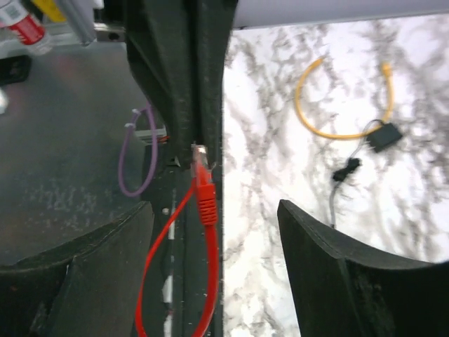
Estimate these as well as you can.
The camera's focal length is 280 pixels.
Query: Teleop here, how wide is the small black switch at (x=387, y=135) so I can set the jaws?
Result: 3.6 centimetres
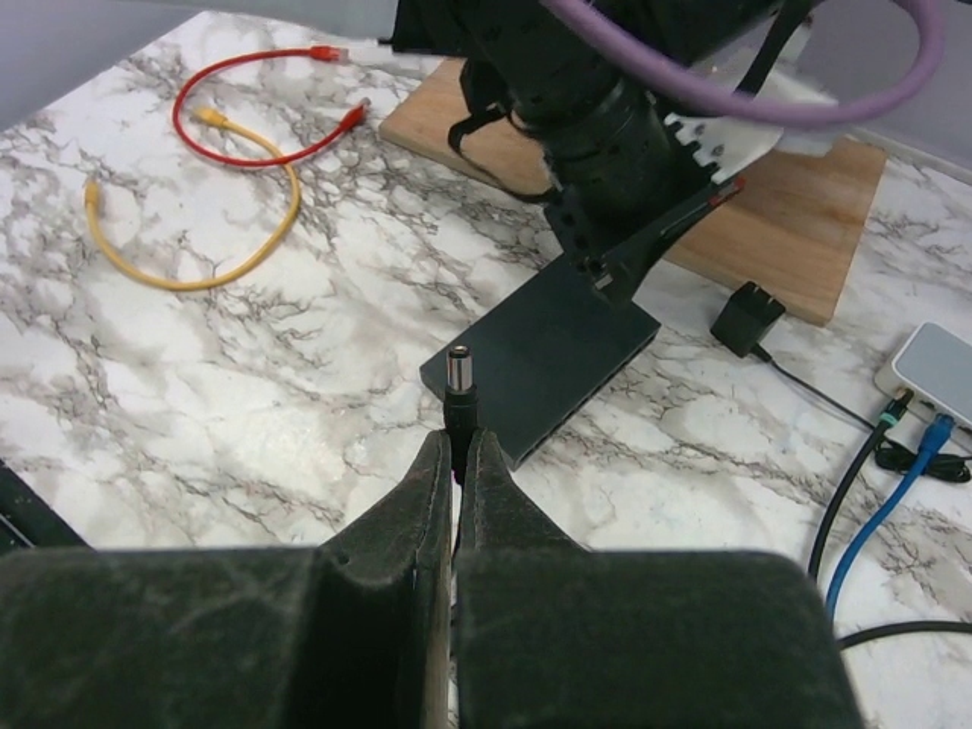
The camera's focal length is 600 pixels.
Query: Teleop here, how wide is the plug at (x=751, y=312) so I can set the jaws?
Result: 3.4 centimetres
